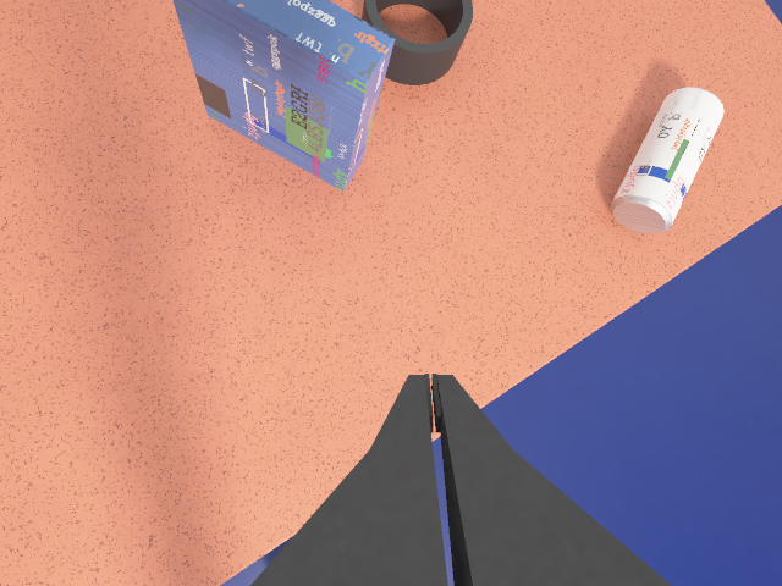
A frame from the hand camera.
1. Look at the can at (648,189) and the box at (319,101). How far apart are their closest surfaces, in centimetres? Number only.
22.3
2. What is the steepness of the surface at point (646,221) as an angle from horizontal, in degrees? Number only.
90
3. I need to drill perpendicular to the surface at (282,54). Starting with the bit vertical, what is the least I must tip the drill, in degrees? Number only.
90
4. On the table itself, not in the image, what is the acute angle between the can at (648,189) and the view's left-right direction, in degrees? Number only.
59
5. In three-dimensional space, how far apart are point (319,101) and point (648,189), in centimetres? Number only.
28.8
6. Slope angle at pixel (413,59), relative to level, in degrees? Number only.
90
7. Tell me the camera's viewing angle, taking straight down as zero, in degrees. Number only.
15
